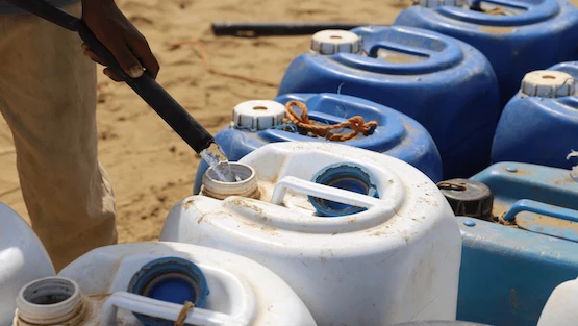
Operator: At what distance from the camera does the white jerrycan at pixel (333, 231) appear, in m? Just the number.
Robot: 1.26
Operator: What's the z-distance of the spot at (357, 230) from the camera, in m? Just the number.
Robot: 1.27
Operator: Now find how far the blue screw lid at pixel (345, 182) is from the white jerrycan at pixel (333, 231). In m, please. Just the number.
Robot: 0.11
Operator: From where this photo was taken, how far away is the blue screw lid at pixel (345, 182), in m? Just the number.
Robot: 1.36
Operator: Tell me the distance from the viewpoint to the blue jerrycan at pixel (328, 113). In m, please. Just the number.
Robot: 1.66
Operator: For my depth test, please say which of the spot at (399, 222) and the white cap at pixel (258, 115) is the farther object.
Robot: white cap at pixel (258, 115)
